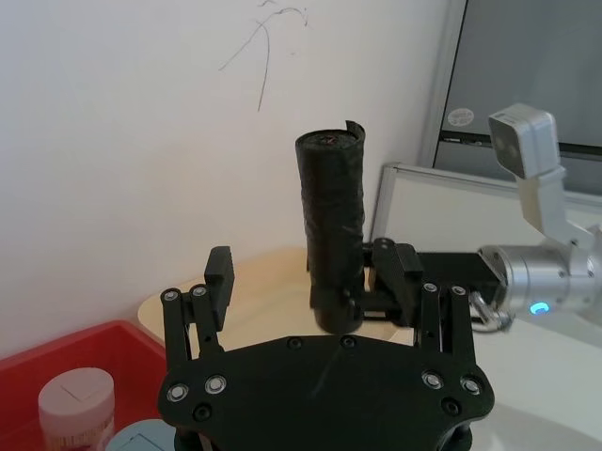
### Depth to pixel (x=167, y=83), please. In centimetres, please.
40.3

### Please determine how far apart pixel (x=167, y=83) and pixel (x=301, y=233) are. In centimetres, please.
38.4

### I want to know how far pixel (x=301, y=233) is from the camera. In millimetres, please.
714

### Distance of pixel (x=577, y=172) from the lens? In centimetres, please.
89.8

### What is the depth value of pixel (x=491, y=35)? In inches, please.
38.8

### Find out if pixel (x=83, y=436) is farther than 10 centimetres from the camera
Yes.

